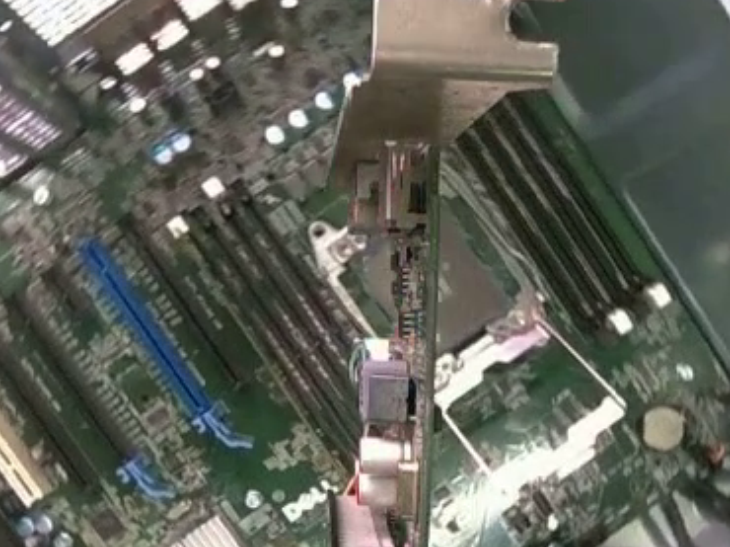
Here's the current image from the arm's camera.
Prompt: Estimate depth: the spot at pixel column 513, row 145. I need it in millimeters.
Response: 357

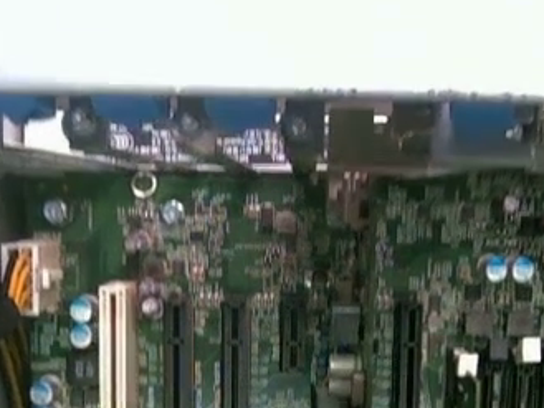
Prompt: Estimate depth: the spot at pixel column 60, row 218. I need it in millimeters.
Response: 238

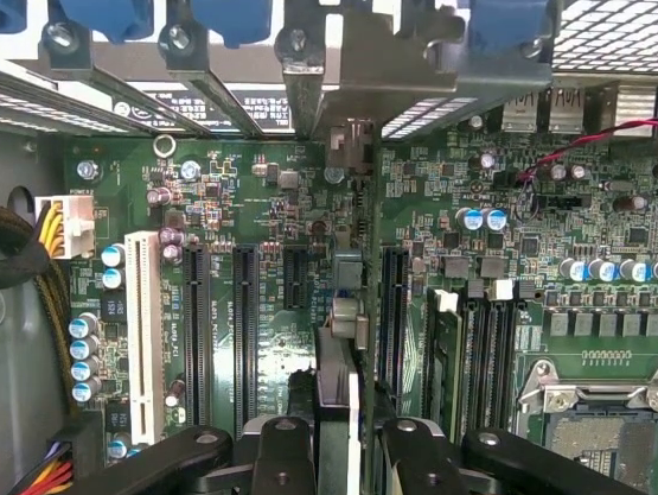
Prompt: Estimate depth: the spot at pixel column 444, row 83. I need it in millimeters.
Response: 83

